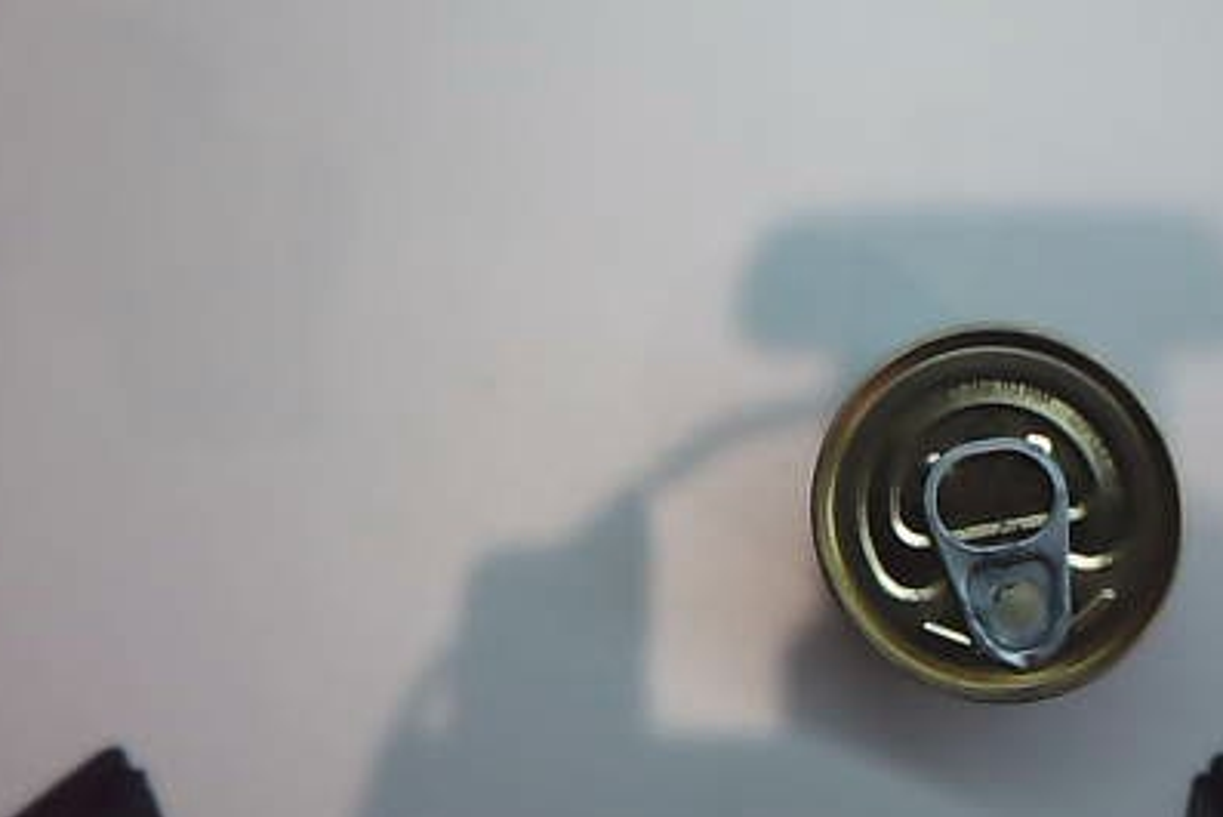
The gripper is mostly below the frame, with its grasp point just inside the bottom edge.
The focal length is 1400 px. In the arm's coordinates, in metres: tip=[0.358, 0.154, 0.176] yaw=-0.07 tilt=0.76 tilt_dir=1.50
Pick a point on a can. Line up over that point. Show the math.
Can: pixel (993, 479)
Going straight down, the gripper lands at: (764, 656)
Error right in the picture ~ 0.035 m
Error up in the picture ~ 0.028 m
Picture right, in the arm's axes = (cos(yaw), sin(yaw)) = (cos(-0.07), sin(-0.07)) = (0.998, -0.070)
Picture up, in the arm's axes = (-sin(yaw), cos(yaw)) = (0.070, 0.998)
Move = error right * picture right + error up * picture up = 0.035 * (0.998, -0.070) + 0.028 * (0.070, 0.998) = (0.037, 0.025) m
Goal = tip + move = (0.358, 0.154) + (0.037, 0.025) = (0.395, 0.179) m
Length of the move = sqrt(0.037**2 + 0.025**2) = 0.045 m
Lined up before the move (within 0.02 m)? 0.045 >= 0.02, so no
